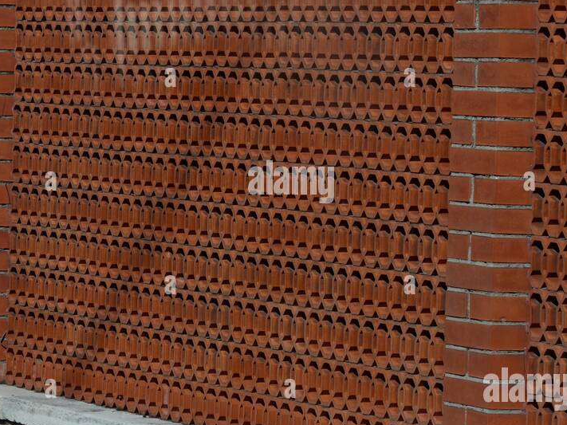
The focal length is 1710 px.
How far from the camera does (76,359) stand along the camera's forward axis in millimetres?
9244

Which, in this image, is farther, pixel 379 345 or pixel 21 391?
pixel 21 391

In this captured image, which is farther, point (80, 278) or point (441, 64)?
point (80, 278)

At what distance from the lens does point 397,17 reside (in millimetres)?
7494

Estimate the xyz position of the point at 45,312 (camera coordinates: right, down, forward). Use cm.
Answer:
(-131, 55, 944)

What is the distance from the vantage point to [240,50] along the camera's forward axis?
27.2ft

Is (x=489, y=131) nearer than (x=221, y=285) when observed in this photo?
Yes

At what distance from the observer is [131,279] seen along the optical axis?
8.87m

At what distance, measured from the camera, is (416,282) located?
7.40 meters

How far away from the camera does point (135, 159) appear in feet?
29.1

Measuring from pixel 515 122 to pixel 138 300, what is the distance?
8.81 ft

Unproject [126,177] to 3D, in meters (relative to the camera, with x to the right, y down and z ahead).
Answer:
(-0.82, -0.18, 8.91)

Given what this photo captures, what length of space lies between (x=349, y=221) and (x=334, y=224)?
0.10m

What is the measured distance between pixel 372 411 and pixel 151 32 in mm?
2426

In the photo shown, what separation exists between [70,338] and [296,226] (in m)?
1.90

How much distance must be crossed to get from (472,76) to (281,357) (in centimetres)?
178

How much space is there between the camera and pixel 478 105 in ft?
22.9

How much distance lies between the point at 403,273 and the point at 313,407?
84cm

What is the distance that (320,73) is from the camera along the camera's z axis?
25.8ft

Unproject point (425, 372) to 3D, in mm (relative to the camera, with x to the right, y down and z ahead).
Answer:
(608, 687, 7338)

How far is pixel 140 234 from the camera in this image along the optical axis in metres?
8.82
